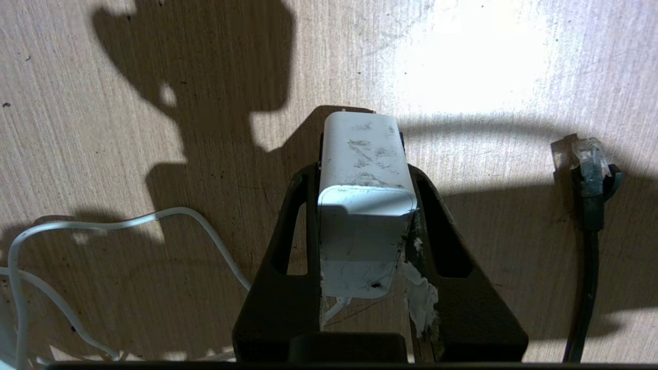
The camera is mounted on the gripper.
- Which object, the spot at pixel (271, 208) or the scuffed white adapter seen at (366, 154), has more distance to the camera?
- the spot at pixel (271, 208)
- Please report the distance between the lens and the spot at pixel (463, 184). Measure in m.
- about 0.153 meters
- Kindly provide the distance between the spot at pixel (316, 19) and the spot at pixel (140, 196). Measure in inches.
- about 4.5 inches
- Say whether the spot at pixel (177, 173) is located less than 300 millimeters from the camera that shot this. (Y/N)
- Y
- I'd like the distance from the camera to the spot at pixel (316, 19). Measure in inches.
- about 5.0 inches
